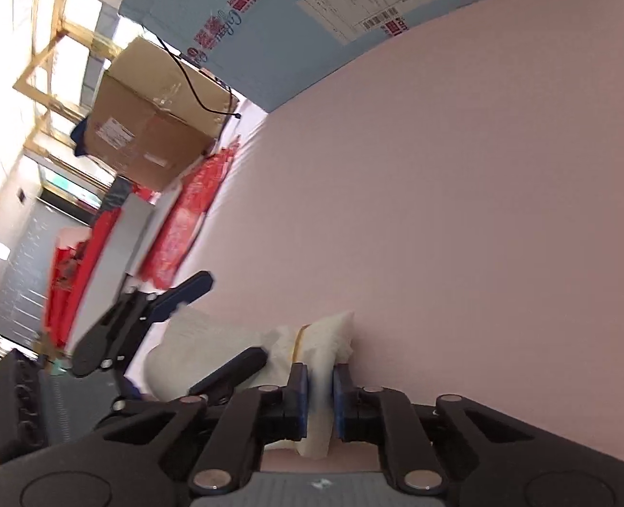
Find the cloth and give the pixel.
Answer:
[222, 351]

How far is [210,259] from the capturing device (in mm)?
394

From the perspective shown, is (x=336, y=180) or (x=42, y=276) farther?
(x=42, y=276)

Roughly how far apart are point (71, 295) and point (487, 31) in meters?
0.912

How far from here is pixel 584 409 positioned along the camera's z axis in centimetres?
8.6

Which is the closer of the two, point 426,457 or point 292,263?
point 426,457

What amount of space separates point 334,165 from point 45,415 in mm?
293

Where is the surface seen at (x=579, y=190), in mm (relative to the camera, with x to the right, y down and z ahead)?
(114, -30, 122)

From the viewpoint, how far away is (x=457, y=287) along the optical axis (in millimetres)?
151

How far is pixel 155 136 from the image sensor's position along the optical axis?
716 millimetres

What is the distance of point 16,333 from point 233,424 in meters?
6.828

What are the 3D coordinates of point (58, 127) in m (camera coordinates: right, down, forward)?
(-3.484, -1.828, 3.835)

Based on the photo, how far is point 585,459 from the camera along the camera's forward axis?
0.153 ft

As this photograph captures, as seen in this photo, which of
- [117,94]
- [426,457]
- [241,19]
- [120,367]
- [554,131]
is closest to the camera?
[426,457]

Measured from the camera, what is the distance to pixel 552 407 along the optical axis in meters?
0.095

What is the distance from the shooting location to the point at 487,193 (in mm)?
160

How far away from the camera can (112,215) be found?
0.782 m

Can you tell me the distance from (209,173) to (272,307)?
397mm
